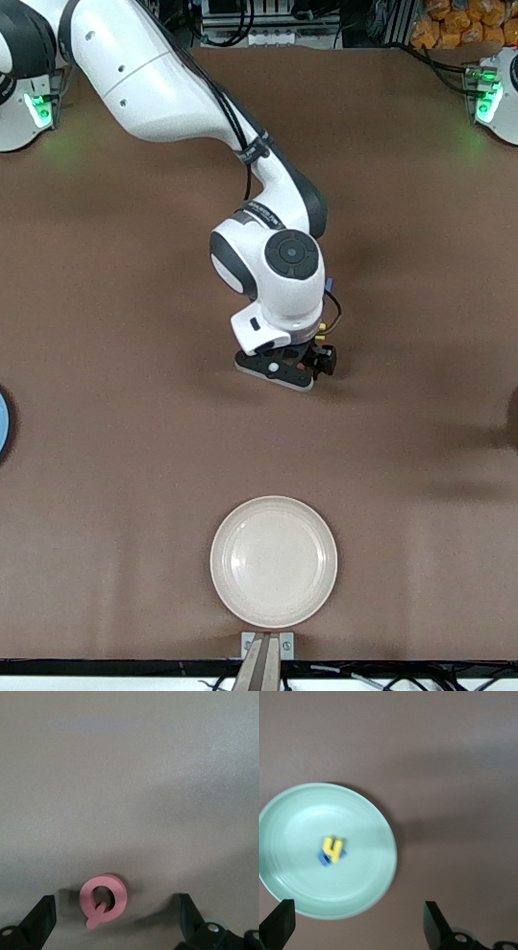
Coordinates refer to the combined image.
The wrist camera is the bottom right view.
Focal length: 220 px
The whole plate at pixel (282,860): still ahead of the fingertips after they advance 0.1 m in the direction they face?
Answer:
Yes.
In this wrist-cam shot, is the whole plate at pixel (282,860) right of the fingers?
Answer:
No.
